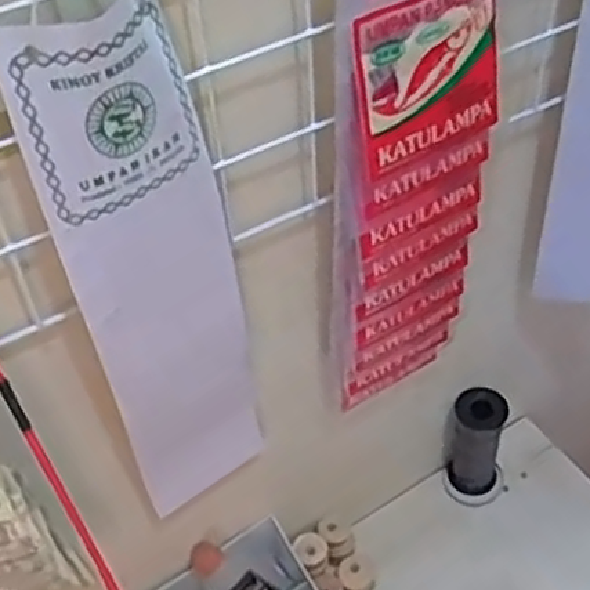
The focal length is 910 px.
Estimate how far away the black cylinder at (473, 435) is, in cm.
89.2
